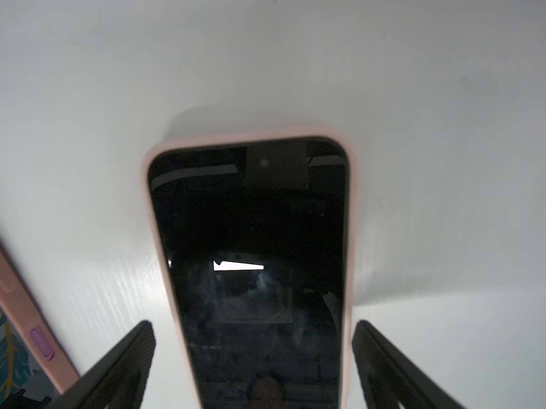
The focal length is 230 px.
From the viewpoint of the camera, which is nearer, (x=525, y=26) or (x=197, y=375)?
(x=525, y=26)

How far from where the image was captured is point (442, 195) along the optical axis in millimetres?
94

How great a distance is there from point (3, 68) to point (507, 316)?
0.23 meters

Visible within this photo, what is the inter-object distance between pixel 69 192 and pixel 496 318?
19.5 centimetres

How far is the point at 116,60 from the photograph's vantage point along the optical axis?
75 mm

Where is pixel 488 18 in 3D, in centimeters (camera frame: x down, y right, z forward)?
(-5.3, 6.5, 7.6)

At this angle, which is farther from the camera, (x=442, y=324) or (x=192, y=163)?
(x=442, y=324)

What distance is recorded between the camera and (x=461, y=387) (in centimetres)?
12.8

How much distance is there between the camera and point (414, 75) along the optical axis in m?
0.08

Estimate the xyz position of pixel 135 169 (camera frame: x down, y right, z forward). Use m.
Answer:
(-0.013, -0.056, 0.088)

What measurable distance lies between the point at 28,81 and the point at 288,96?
0.10 meters

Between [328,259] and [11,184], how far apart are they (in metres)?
0.14

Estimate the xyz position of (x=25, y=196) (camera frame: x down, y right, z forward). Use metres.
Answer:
(-0.003, -0.109, 0.091)

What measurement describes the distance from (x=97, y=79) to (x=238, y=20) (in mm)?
54

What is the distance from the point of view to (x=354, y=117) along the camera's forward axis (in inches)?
3.32

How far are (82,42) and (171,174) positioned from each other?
5.1cm

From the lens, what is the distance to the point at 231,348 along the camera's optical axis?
11.0 cm

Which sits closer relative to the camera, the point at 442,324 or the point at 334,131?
the point at 334,131

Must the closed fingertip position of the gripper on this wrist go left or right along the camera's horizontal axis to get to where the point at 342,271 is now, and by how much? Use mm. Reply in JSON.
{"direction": "right", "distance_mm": 36}

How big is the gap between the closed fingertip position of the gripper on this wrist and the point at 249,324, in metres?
0.01

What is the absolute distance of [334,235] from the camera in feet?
0.30

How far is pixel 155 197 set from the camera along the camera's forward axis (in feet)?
0.28

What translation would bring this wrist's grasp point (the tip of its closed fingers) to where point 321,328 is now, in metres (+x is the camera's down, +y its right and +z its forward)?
(0.003, 0.030, 0.011)

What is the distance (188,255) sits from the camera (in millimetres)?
93

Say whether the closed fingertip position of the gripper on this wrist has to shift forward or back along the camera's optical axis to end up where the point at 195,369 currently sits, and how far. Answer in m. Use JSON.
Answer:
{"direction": "forward", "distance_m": 0.020}
